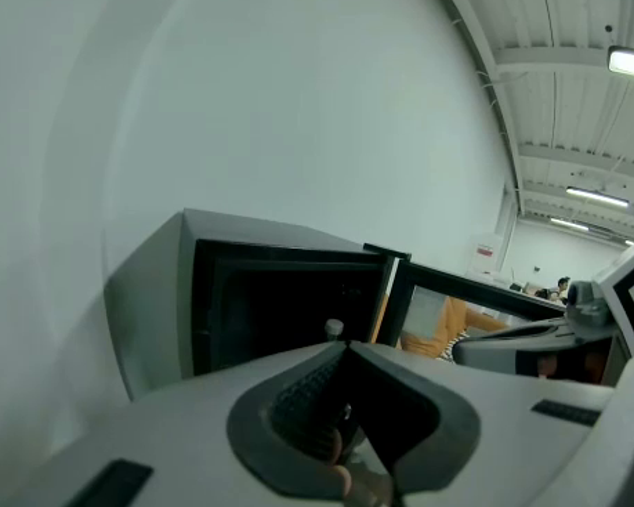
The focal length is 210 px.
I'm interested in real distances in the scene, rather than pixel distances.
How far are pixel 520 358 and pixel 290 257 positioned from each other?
10.30 inches

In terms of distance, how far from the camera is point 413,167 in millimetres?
944

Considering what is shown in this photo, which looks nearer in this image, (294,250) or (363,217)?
(294,250)

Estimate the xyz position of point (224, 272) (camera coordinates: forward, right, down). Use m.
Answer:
(0.231, -0.105, 0.022)

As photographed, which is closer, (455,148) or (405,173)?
(405,173)

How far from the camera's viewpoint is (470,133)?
1.27 metres

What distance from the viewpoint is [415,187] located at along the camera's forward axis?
99.2 cm

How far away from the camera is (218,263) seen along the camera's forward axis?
225 millimetres

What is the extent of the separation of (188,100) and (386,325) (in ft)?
2.24

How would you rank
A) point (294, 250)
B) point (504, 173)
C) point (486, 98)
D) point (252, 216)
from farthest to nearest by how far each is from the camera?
1. point (504, 173)
2. point (486, 98)
3. point (252, 216)
4. point (294, 250)

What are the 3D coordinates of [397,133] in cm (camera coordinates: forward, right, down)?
(80.7, 35.0, -54.1)

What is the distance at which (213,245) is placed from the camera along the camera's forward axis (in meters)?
0.22

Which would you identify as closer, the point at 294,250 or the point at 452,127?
the point at 294,250

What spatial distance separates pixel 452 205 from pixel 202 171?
155.9cm

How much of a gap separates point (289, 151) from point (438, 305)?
1.852 feet

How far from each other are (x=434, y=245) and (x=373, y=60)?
116.8 cm

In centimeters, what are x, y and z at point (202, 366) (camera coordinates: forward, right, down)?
(24.0, -14.9, 14.5)

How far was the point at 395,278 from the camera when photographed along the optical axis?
399 mm

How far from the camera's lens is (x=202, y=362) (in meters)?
0.24

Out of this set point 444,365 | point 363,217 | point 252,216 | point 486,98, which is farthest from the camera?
point 486,98

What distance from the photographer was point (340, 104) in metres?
0.61

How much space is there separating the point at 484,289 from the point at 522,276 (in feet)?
18.68

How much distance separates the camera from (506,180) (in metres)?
2.44
